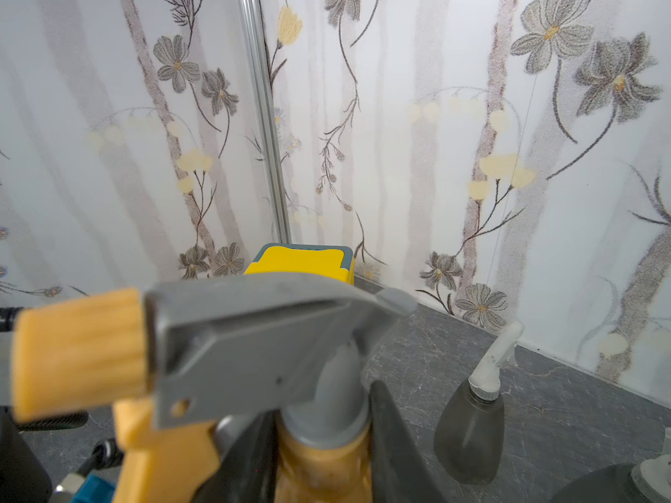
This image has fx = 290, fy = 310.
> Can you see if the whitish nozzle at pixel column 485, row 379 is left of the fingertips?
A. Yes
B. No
B
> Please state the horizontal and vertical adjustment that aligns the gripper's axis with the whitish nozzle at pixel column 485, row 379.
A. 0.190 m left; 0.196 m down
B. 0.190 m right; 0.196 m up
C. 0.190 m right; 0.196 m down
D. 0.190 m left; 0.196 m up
C
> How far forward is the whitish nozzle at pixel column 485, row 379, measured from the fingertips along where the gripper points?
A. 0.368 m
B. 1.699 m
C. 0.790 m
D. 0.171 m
D
